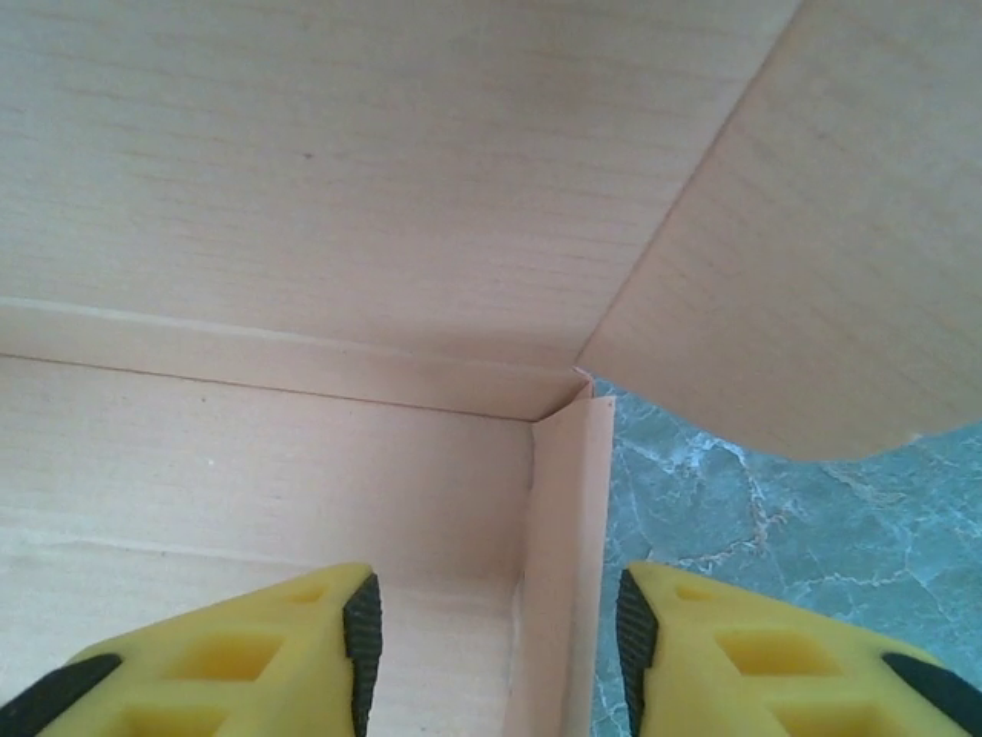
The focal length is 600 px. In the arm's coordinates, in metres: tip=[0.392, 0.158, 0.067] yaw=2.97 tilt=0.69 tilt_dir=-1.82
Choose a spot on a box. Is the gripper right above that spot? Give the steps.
Box: at (404, 300)
Spot straight below the gripper: (485, 560)
Offset right in the picture ≈ -0.015 m
Offset up in the picture ≈ 0.044 m
Picture right, in the arm's axes = (cos(yaw), sin(yaw)) = (cos(2.97), sin(2.97)) = (-0.985, 0.171)
Picture up, in the arm's axes = (-sin(yaw), cos(yaw)) = (-0.171, -0.985)
Move = offset right · picture right + offset up · picture up = -0.015 · (-0.985, 0.171) + 0.044 · (-0.171, -0.985) = (0.007, -0.046) m
New position = tip + move = (0.392, 0.158) + (0.007, -0.046) = (0.399, 0.112) m
Distance to move = √(0.007² + (-0.046)²) = 0.047 m
Lined up (within 0.02 m)? 0.047 ≥ 0.02, so no
